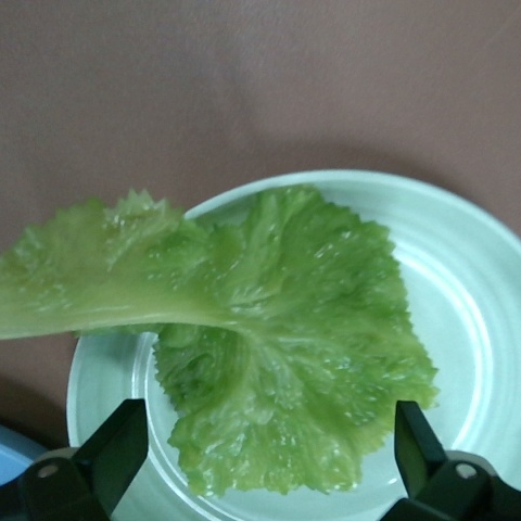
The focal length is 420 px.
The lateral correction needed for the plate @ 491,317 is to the right.
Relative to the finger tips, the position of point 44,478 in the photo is lower.
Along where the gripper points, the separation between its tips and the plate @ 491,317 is 0.4 inches.
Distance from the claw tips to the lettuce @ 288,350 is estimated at 1.5 inches.
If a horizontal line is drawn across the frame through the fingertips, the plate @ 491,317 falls above it.
